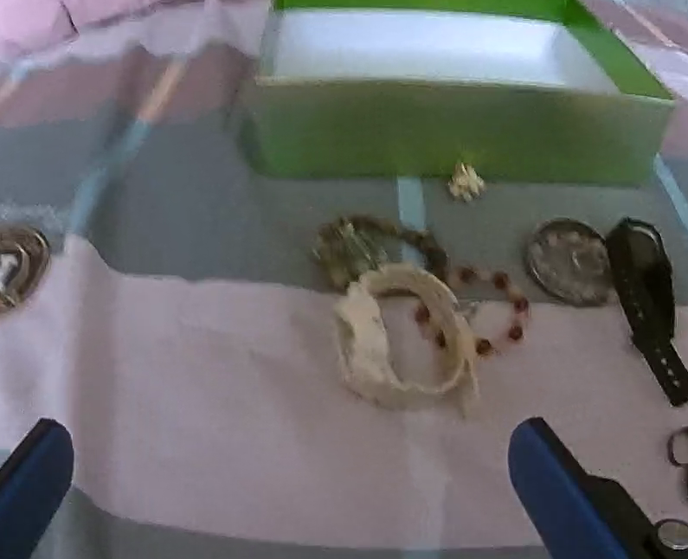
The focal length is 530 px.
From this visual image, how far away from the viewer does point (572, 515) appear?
0.083 metres

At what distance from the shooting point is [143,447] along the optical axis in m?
0.213

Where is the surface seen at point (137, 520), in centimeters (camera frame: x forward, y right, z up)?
(19.0, -8.2, -10.0)

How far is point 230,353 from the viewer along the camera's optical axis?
0.813ft

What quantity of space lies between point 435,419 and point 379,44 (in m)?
0.355

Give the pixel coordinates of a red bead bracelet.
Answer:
(496, 311)

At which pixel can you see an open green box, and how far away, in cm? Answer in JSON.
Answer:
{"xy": [461, 129], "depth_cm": 30.8}

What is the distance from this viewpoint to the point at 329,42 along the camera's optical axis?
0.450 meters

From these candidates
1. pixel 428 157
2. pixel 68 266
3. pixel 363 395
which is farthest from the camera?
pixel 428 157

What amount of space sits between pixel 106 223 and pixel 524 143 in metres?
0.261

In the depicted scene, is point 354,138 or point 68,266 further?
point 354,138

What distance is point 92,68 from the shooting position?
44.6 centimetres

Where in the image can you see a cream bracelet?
(405,341)

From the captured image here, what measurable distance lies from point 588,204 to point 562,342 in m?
0.120

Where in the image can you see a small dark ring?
(686, 446)

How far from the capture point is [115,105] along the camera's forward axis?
37.3 cm

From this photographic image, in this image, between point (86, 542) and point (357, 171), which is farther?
point (357, 171)

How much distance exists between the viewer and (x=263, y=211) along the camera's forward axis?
313 mm

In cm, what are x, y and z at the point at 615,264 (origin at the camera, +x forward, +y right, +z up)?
(27.1, 15.3, 0.8)

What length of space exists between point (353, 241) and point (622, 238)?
156 millimetres

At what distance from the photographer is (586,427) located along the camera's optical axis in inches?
8.83

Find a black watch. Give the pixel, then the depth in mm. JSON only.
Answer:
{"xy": [652, 302], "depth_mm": 252}
